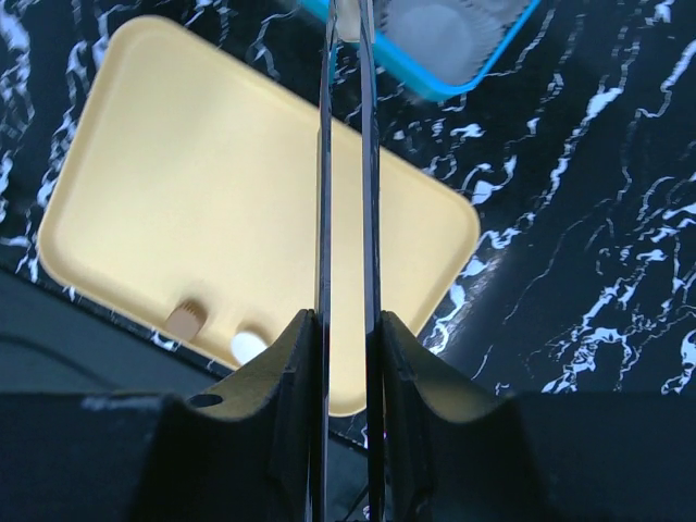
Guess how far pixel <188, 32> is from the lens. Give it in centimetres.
around 30.4 centimetres

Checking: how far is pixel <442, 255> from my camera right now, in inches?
around 13.7 inches

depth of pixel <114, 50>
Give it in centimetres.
around 29.8 centimetres

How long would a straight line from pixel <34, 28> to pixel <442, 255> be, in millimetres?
around 346 millimetres

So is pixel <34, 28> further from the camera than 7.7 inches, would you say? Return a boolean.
true

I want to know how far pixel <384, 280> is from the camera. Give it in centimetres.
around 35.5 centimetres

